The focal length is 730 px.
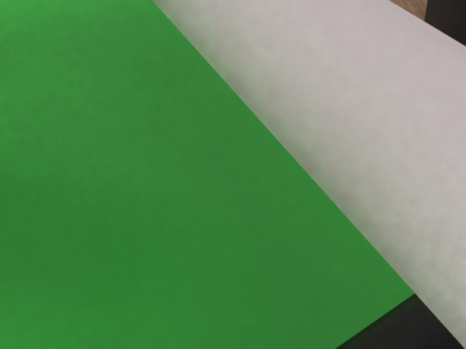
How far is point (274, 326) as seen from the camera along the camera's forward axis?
44.3cm

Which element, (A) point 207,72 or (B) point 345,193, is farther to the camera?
(A) point 207,72

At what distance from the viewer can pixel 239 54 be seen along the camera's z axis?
0.252 m

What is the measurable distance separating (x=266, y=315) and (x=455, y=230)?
30.2 centimetres

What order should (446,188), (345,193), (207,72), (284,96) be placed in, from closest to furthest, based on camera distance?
(446,188)
(345,193)
(284,96)
(207,72)

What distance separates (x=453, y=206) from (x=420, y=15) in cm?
264.3

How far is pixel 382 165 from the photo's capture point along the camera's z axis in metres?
0.181

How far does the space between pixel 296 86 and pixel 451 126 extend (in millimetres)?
58

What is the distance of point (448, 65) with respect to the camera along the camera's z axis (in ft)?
0.619

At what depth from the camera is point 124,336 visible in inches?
17.31

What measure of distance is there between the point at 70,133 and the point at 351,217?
44.0 cm

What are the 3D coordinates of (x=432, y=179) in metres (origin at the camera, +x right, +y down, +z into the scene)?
(0.046, 0.001, 0.167)

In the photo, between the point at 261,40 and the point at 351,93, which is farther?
the point at 261,40

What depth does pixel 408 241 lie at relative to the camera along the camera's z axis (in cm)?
17.2

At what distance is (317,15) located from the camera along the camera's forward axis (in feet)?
0.740

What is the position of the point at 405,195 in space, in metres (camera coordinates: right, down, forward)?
(0.041, 0.005, 0.172)

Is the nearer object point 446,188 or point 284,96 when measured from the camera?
point 446,188

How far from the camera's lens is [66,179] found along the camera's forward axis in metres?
0.559

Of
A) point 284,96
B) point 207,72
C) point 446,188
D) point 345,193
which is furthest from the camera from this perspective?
point 207,72

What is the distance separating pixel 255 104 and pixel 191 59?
1.508 ft

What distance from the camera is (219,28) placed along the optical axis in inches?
10.45

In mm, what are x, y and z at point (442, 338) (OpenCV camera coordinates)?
(59, 46, 205)
